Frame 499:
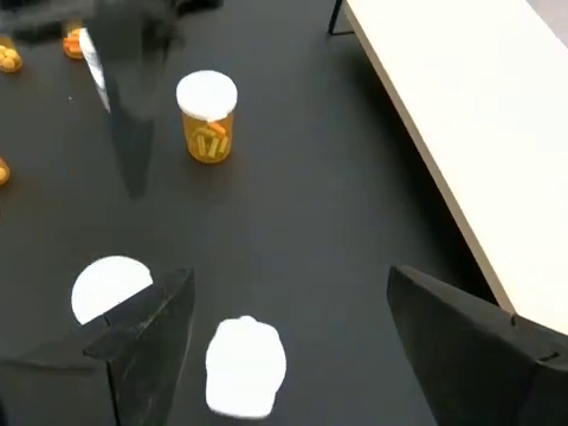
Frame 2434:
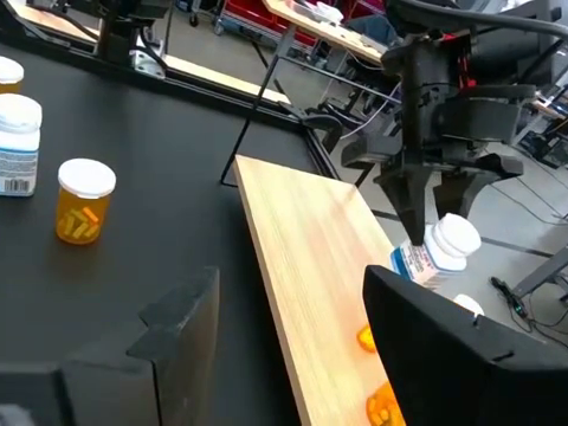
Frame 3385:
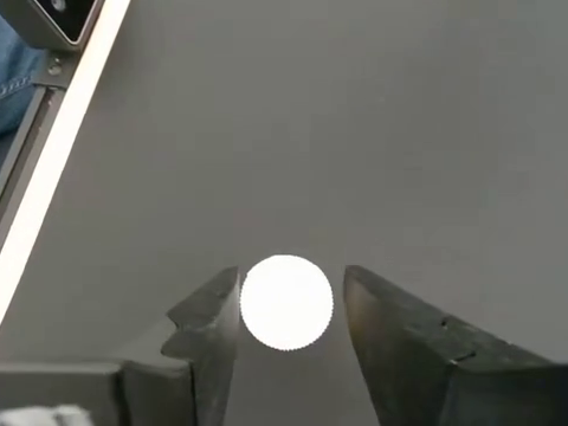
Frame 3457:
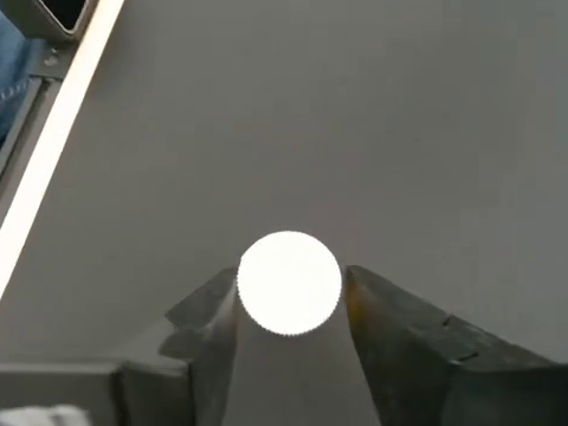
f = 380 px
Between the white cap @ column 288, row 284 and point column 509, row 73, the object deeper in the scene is point column 509, row 73.
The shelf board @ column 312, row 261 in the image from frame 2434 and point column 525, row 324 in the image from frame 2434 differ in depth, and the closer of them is the shelf board @ column 312, row 261 in the image from frame 2434.
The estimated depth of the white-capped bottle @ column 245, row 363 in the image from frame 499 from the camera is 18.8 cm.
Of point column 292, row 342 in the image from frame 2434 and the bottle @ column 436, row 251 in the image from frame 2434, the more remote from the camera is the bottle @ column 436, row 251 in the image from frame 2434.
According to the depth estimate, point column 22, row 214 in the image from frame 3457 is 17.6 cm from the camera.
